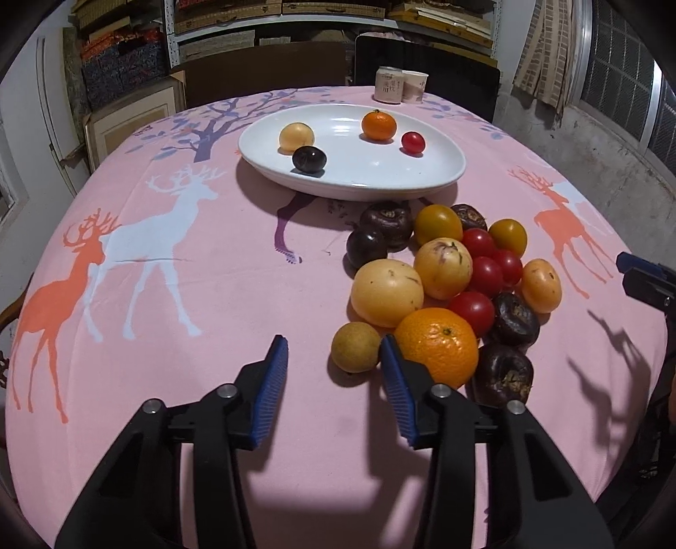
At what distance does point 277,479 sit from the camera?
96 millimetres

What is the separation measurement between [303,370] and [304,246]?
0.312 feet

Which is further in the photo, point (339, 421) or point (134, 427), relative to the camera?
point (339, 421)

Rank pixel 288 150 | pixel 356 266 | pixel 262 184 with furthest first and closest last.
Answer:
pixel 288 150, pixel 262 184, pixel 356 266

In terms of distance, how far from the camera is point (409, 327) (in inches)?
4.60

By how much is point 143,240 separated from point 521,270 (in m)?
0.319

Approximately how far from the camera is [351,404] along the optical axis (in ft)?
0.407

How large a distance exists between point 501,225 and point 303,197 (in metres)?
0.178

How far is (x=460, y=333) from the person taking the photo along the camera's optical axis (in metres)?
0.111

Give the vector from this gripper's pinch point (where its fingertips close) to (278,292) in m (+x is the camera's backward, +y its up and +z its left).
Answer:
(-0.037, 0.026, 0.036)

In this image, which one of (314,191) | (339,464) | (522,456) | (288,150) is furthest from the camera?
(288,150)

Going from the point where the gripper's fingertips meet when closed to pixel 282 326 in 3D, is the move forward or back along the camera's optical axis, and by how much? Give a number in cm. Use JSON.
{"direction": "forward", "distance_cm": 2.1}

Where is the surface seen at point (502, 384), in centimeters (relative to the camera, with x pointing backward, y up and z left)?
(-11.0, -5.7, -9.0)

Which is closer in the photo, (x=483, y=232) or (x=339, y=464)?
(x=339, y=464)

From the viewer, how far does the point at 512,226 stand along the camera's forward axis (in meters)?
0.176

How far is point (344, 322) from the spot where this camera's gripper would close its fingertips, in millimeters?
27

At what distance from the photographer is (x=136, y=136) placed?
0.397 meters

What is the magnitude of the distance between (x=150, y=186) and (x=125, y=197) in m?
0.036

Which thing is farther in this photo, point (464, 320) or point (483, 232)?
point (483, 232)

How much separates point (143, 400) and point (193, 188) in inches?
8.56

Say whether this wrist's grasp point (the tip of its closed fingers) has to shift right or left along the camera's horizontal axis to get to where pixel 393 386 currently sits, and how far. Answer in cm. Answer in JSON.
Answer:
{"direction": "right", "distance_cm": 2.3}

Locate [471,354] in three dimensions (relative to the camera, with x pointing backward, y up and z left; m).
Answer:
(-0.108, -0.036, -0.066)

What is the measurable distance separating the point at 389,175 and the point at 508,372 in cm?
21.5

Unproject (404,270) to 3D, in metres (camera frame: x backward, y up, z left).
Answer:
(-0.142, 0.004, -0.039)

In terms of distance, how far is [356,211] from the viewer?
222mm

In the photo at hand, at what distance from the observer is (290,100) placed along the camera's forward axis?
1.539 feet

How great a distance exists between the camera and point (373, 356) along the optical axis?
0.120 metres
